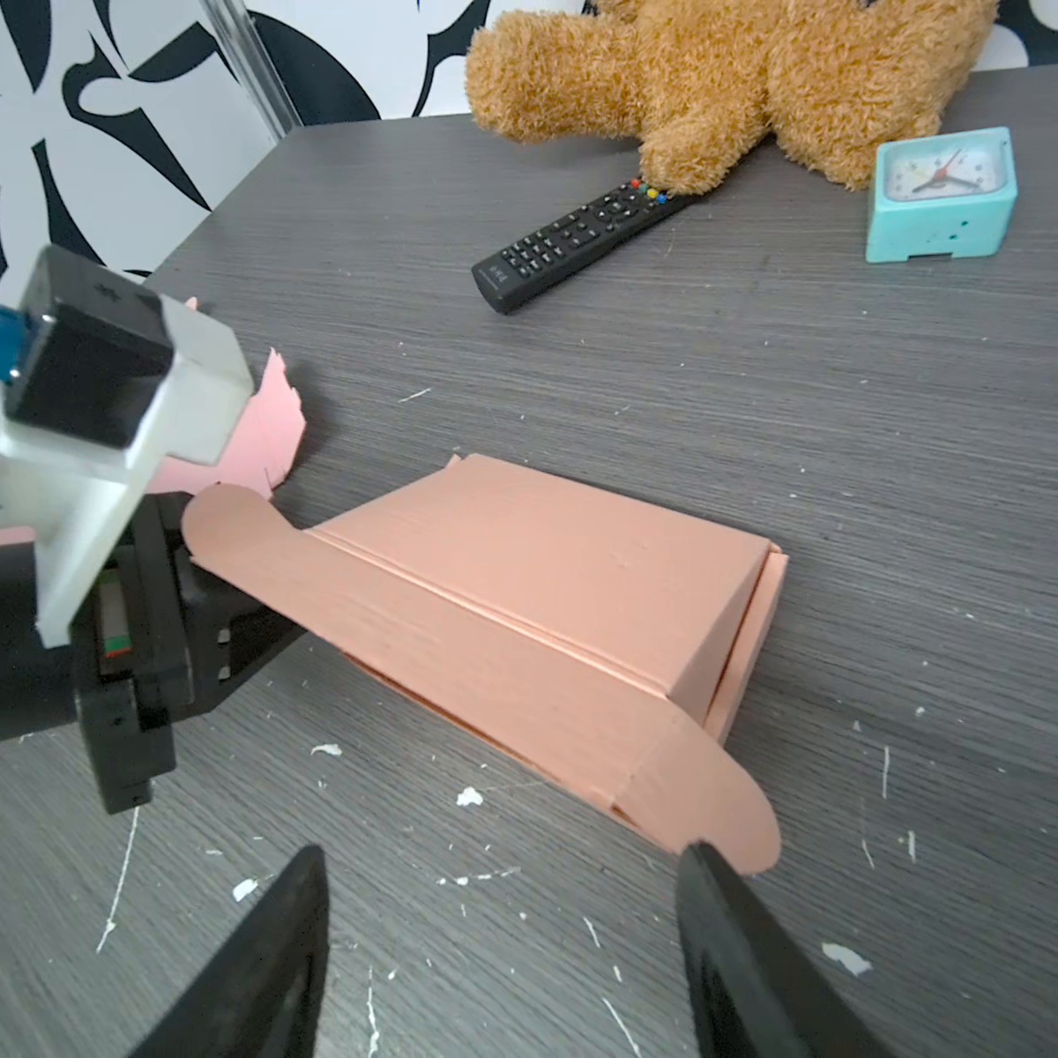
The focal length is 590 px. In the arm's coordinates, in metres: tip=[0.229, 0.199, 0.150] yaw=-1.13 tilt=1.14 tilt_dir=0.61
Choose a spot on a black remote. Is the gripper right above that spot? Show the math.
Black remote: pixel (554, 251)
Spot straight below the gripper: (642, 942)
Error right in the image ≈ -0.002 m
Error up in the image ≈ 0.358 m
Image right, in the arm's axes = (cos(yaw), sin(yaw)) = (cos(-1.13), sin(-1.13)) = (0.427, -0.904)
Image up, in the arm's axes = (-sin(yaw), cos(yaw)) = (0.904, 0.427)
Move = error right × image right + error up × image up = -0.002 × (0.427, -0.904) + 0.358 × (0.904, 0.427) = (0.323, 0.155) m
Goal = tip + move = (0.229, 0.199) + (0.323, 0.155) = (0.552, 0.354) m
Length of the move = √(0.323² + 0.155²) = 0.358 m
Lined up (within 0.02 m)? 0.358 ≥ 0.02, so no
